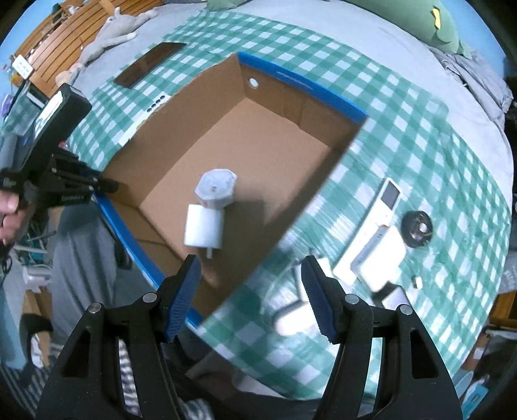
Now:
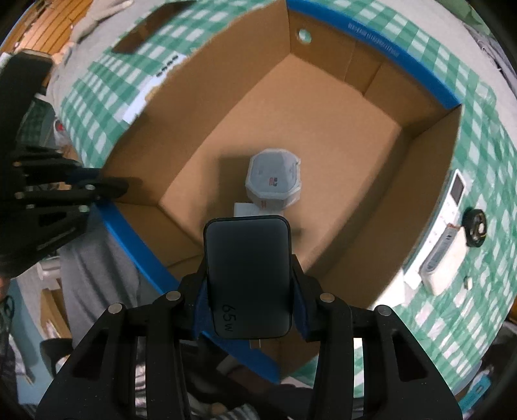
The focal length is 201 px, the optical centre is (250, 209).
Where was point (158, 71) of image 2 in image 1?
[148, 107]
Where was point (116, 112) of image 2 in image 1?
[113, 136]
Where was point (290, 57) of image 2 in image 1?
[245, 100]
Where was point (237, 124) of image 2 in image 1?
[199, 152]
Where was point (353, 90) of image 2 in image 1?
[291, 123]
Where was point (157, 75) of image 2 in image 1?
[148, 110]
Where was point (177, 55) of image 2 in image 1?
[164, 95]
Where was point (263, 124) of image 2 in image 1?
[217, 152]
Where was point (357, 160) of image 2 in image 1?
[286, 176]
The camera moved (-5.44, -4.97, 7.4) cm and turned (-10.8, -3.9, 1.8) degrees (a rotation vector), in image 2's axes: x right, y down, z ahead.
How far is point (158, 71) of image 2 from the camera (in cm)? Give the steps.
In image 1: (148, 107)
Lens distortion: too large to triangulate
Depth by eye ≈ 27.7 cm
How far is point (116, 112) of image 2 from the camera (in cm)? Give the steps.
In image 1: (113, 136)
Lens distortion: too large to triangulate
Depth by eye ≈ 28.5 cm
